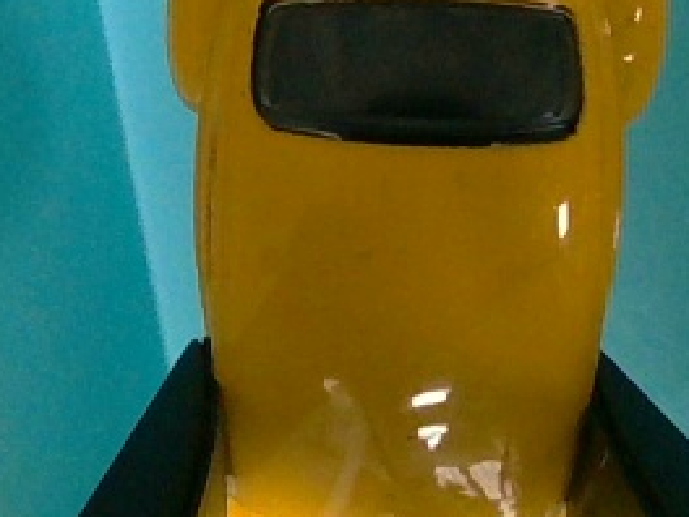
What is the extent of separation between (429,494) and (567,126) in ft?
0.107

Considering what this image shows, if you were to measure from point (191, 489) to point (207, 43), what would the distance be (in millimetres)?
37

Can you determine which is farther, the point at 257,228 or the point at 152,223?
the point at 152,223

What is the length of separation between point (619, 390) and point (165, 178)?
0.687ft

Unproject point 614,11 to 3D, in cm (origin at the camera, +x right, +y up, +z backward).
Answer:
(2.3, 2.1, -8.7)

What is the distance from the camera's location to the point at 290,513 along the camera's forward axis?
0.092 metres

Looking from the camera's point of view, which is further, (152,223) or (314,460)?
(152,223)

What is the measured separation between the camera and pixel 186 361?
0.090 metres

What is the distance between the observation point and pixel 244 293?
8.6 centimetres

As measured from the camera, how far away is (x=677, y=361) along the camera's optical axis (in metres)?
0.281

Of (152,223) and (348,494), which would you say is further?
(152,223)

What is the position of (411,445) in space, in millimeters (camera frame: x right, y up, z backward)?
(5, -15, -89)

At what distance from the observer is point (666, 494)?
0.080 m

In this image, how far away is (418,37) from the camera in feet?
0.264

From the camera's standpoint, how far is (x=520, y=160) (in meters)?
0.082

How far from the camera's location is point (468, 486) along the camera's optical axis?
0.090 metres

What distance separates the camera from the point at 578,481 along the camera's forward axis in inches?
3.56

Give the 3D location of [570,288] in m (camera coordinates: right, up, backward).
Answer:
(0.018, -0.002, -0.085)

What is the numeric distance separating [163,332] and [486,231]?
0.721 ft
